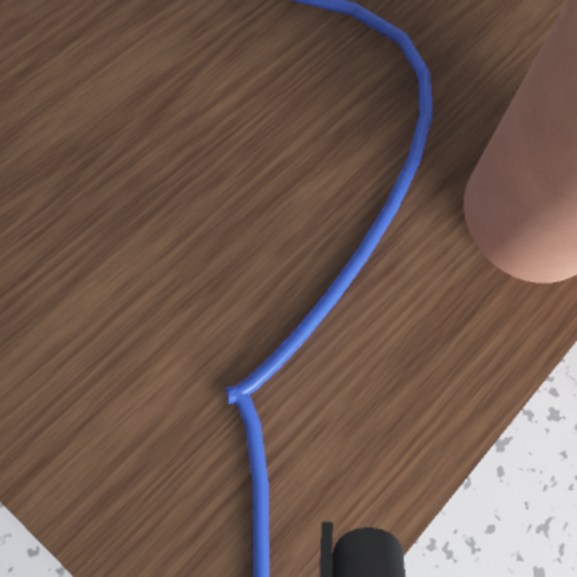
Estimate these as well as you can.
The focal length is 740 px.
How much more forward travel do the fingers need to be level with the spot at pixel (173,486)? 5.5 cm
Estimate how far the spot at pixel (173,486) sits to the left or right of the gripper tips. right 0.3 cm
